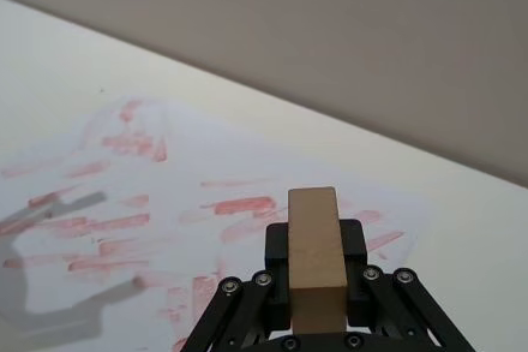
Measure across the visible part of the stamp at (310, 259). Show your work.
Real span ≈ 1.8 cm
Edge pixels: (288, 261), (345, 258)
Apparent span = √((345 - 288)² + (261 - 258)²) = 57 px
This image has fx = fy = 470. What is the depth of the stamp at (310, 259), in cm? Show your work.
Depth = focal length × real span / apparent span = 470 × 1.8 / 57 = 14.8 cm
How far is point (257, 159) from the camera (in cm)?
37.8
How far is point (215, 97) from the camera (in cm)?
44.2
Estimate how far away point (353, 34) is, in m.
0.379
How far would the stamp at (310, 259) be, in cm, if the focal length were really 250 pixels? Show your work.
Depth = focal length × real span / apparent span = 250 × 1.8 / 57 = 7.9 cm
